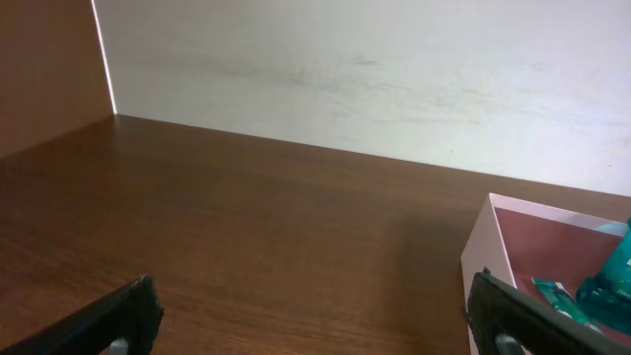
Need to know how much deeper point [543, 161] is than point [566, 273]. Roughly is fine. It's 23 cm deeper.
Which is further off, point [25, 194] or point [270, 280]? The more distant is point [25, 194].
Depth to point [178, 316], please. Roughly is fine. 28 cm from the camera.
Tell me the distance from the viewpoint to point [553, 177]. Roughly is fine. 58 cm from the camera.
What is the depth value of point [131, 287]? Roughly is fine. Around 8 cm.
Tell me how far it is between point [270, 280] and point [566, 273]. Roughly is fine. Around 32 cm.
